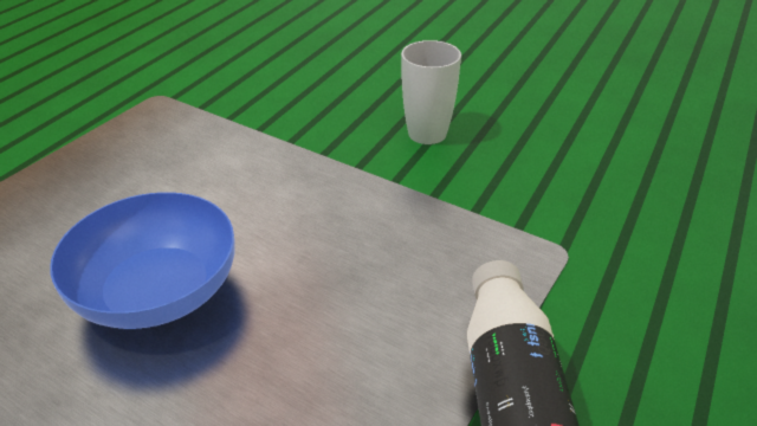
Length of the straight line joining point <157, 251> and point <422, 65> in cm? 27 cm
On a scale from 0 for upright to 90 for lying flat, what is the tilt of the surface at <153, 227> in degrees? 47 degrees
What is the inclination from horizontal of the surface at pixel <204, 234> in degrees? 42 degrees
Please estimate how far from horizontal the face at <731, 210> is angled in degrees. 0 degrees
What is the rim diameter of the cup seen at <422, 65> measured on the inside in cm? 5 cm
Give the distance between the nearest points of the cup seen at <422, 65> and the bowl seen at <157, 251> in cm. 19 cm
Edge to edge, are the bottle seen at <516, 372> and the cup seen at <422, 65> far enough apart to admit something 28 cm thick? no
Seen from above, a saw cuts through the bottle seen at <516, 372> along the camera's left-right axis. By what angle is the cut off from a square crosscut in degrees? 1 degree
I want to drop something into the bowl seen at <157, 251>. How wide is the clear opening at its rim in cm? 11 cm
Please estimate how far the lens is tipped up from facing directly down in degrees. 50 degrees
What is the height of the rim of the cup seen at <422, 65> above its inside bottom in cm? 7 cm
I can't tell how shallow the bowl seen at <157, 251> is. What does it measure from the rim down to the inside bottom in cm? 3 cm
